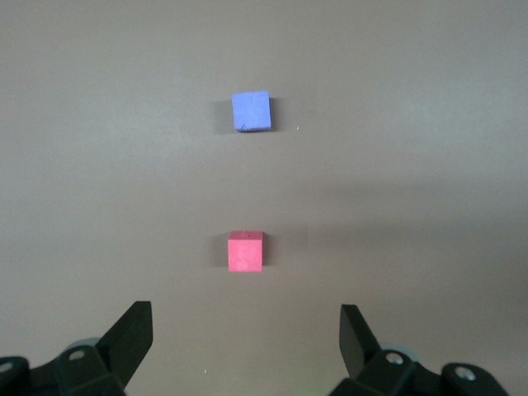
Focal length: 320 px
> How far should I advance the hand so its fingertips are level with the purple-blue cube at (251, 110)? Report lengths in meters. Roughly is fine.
0.39 m
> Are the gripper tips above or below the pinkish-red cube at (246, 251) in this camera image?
below
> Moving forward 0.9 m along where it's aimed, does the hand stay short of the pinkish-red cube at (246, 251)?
no
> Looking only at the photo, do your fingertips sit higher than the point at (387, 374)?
yes
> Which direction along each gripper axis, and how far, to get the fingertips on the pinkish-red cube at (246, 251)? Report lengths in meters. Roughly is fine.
left by 0.03 m; down by 0.06 m; forward by 0.40 m
